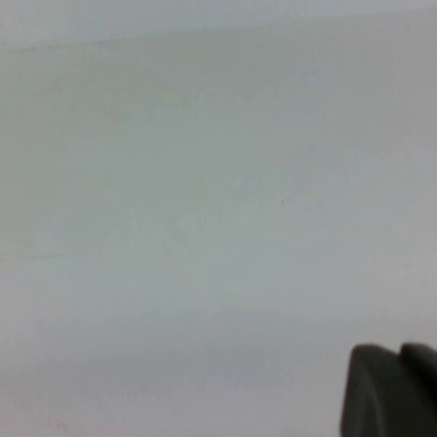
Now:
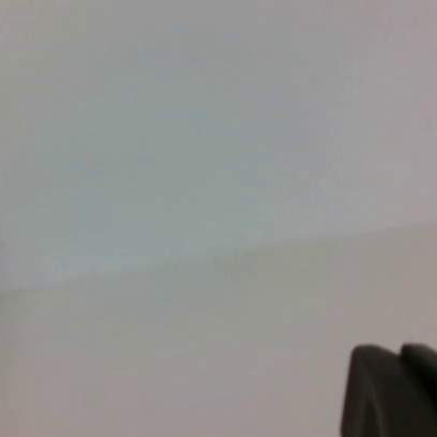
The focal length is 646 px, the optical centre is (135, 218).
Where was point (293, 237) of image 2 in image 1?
[232, 13]
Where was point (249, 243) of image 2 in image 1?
[181, 14]
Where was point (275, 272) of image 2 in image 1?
[207, 47]
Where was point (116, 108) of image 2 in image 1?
out of view
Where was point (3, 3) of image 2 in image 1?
out of view
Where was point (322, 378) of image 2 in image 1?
[246, 139]
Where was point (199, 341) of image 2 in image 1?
[110, 103]
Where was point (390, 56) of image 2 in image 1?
out of view
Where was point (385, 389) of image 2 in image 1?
on the gripper
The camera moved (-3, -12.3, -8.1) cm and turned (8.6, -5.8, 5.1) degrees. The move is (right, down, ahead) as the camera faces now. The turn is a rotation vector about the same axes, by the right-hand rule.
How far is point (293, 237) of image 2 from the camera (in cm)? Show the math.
Same point in image 1: (232, 13)
Lens distortion: small
With the camera's turn undone = (232, 13) rotated by (-8.6, 5.8, -5.1) degrees = (281, 102)
Shift in y = 102 - 237 = -135 px
Pixels from centre = 102 - 218 = -116 px
Depth = (focal length * move down - pixels from centre * move ahead) / shift = (646 * (-12.3) - (-116) * (-8.1)) / (-135) = (-7945.8 - 939.6) / (-135) = -8885.4 / (-135) = 65.8 cm
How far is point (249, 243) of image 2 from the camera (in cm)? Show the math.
Same point in image 1: (181, 14)
Lens distortion: small
With the camera's turn undone = (181, 14) rotated by (-8.6, 5.8, -5.1) degrees = (231, 109)
Shift in y = 109 - 243 = -134 px
Pixels from centre = 109 - 218 = -109 px
Depth = (focal length * move down - pixels from centre * move ahead) / shift = (646 * (-12.3) - (-109) * (-8.1)) / (-134) = (-7945.8 - 882.9) / (-134) = -8828.7 / (-134) = 65.9 cm
